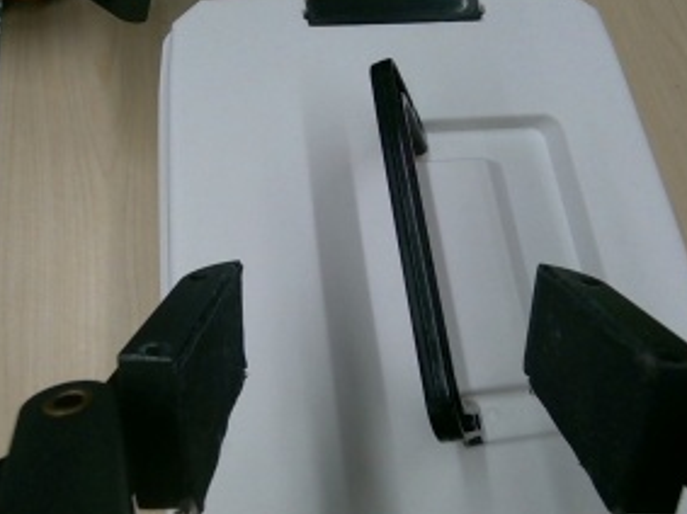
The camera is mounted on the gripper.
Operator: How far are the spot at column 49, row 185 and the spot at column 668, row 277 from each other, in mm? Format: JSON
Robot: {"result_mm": 328}
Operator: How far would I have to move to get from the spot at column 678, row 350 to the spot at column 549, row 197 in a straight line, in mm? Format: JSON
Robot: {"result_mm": 130}
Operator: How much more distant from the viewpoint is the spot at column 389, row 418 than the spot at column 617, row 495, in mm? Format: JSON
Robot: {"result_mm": 80}
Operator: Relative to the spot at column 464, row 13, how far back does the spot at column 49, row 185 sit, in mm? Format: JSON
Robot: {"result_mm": 114}
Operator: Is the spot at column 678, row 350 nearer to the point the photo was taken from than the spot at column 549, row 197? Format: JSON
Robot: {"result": true}
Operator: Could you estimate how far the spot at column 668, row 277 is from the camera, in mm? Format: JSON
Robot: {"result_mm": 181}
